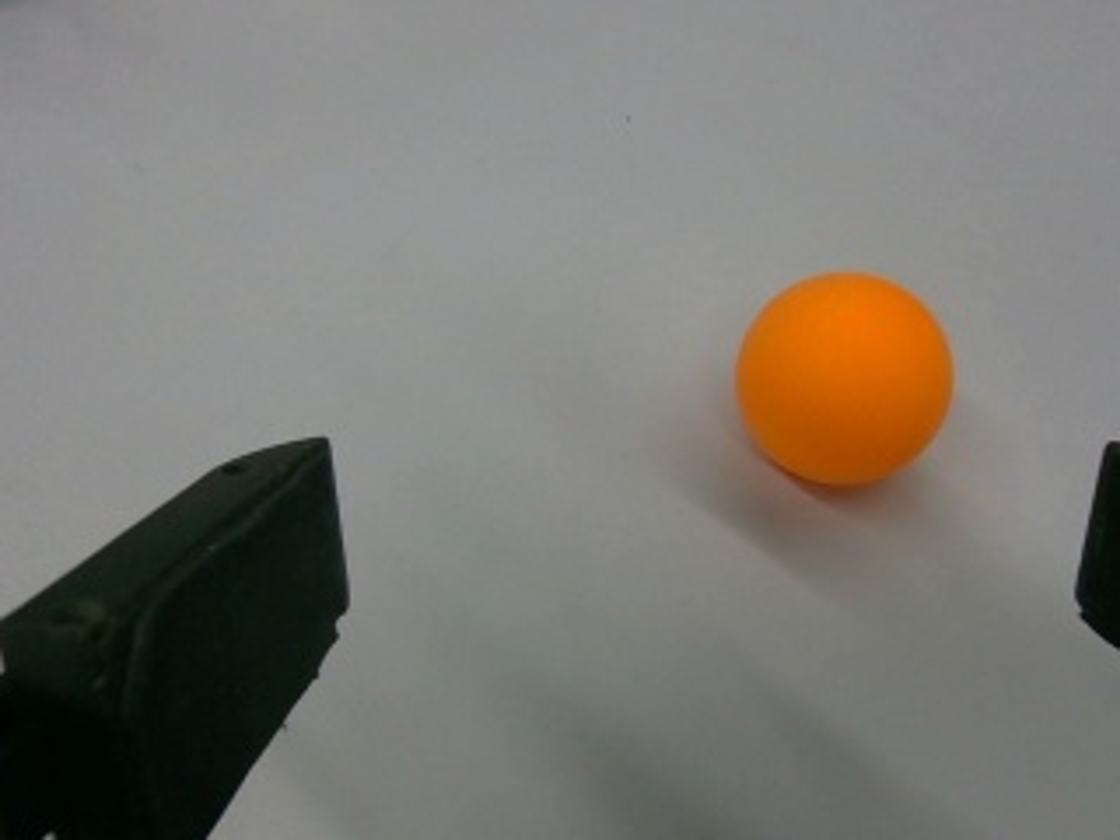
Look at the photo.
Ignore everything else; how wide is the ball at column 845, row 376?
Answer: 3.9 centimetres
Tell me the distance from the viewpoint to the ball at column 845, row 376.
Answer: 12.9 centimetres
